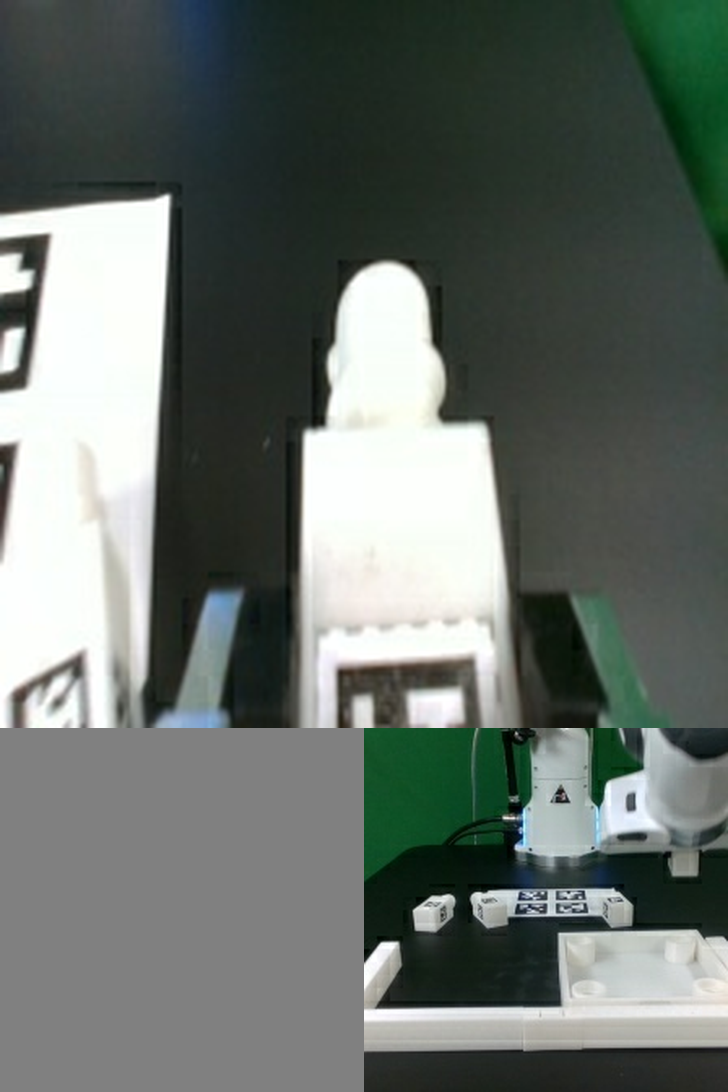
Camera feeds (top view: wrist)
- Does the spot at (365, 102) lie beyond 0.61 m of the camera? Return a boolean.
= false
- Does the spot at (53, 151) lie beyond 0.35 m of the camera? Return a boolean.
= false
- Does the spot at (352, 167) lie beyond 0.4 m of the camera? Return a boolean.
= false
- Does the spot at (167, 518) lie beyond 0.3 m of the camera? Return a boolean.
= false
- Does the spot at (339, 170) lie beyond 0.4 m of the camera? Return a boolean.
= false
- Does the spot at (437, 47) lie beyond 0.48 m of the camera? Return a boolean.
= false
